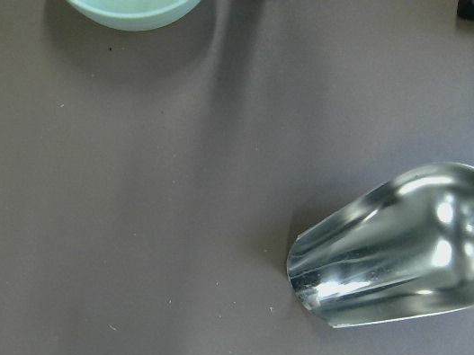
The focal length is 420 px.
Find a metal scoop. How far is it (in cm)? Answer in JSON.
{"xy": [390, 258], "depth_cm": 29.2}
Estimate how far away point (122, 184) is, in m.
0.318
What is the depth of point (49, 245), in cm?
31.6
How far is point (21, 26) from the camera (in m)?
0.330
